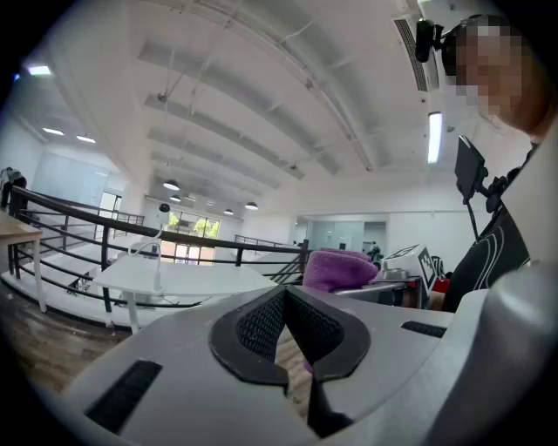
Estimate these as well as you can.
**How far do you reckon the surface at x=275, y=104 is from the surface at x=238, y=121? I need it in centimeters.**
around 130 centimeters

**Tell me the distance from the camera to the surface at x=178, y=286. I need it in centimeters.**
around 68 centimeters

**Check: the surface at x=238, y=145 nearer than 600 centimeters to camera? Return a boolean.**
true

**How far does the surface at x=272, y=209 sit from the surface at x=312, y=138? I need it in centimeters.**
around 423 centimeters

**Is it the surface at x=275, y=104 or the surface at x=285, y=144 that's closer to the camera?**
the surface at x=275, y=104

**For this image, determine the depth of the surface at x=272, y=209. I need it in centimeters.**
around 684 centimeters

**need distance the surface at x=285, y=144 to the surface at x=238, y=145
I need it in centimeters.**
around 162 centimeters

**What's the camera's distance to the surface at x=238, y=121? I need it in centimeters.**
around 299 centimeters

